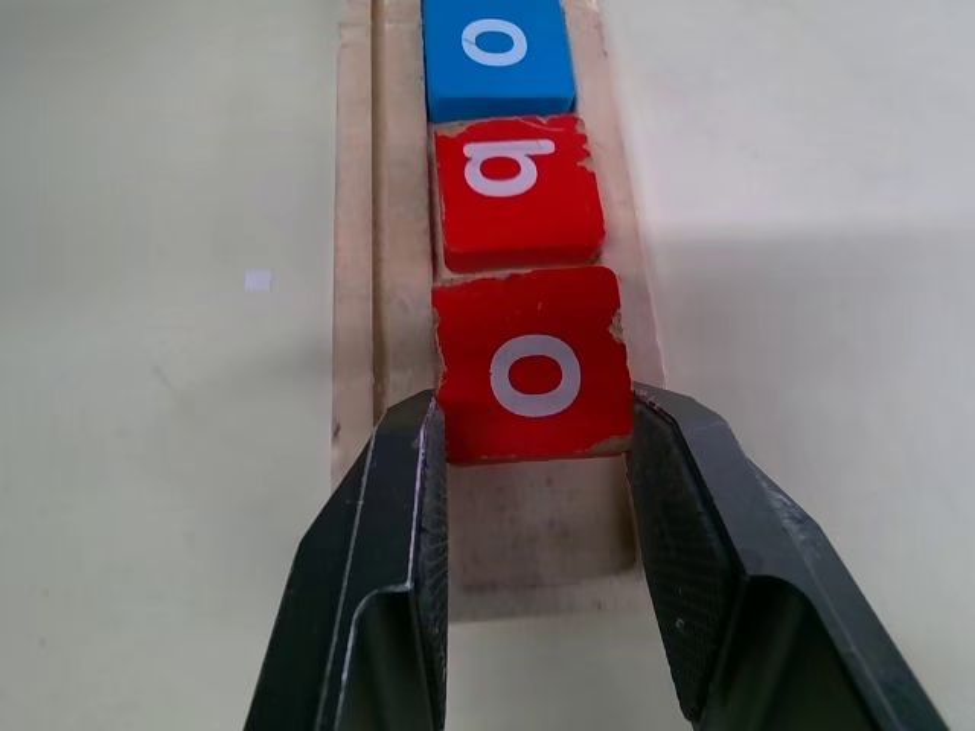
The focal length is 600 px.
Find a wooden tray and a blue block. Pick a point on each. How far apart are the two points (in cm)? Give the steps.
Wooden tray: at (543, 544), depth ≈ 10.2 cm
Blue block: at (498, 57), depth ≈ 12.2 cm
Gap in the image plane ≈ 9.4 cm
Depth gap = 12.2 - 10.2 = 2.0 cm
Total distance = √(gap in the image plane² + depth gap²) = √(9.4² + 2.0²) = 9.6 cm
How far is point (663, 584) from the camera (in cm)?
8.0
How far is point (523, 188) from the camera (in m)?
0.111
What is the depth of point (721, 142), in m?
0.134
